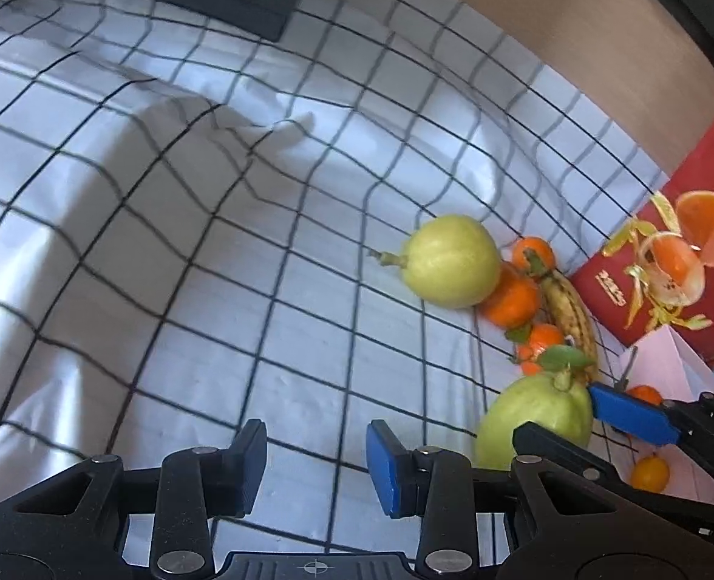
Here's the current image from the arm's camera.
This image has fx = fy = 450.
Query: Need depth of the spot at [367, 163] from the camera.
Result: approximately 33.2 cm
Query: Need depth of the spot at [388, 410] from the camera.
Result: approximately 22.4 cm
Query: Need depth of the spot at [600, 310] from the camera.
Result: approximately 44.0 cm
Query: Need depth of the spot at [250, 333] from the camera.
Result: approximately 21.2 cm
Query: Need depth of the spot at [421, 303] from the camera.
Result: approximately 29.5 cm
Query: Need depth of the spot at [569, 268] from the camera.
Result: approximately 44.9 cm
